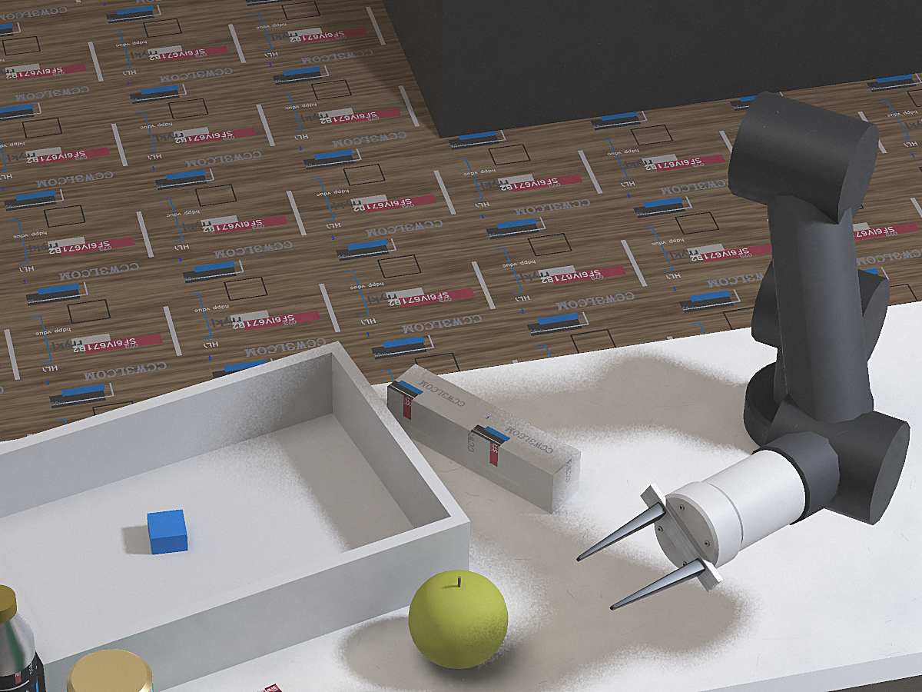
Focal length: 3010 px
[request] Is pixel [744, 414] nearer to the camera than pixel [147, 317], or the other way round?
[reply] pixel [744, 414]
[request] Quick check: how far is the box seen at [485, 438] from the block seen at [167, 531]?
[reply] 0.29 m
[request] Estimate how far from the lens the block seen at [167, 531] is.
[reply] 2.58 m
[request] The box seen at [485, 438] or pixel [426, 222], farther from camera?
[reply] pixel [426, 222]
[request] From where this photo was taken, how far away is pixel [807, 164]?
[reply] 2.39 m
[request] Need depth of pixel [17, 688] from the camera.
[reply] 2.37 m
[request] Estimate the real-world distance between pixel [147, 317] and pixel [23, 487].
[reply] 1.68 m
